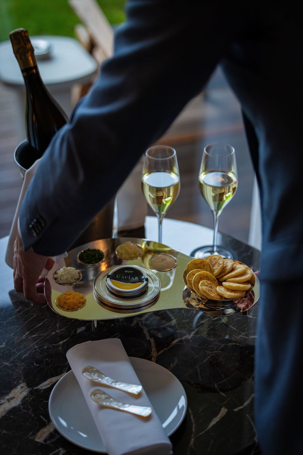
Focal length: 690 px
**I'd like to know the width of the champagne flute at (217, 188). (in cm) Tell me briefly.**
Probably around 7cm.

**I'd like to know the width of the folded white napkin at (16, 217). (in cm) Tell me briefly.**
Probably around 11cm.

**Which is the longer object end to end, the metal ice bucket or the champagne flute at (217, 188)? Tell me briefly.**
The metal ice bucket is bigger.

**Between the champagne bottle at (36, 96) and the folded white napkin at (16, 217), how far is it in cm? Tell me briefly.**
About 25cm, straight-line.

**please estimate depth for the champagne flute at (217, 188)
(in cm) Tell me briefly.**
About 127cm from the camera.

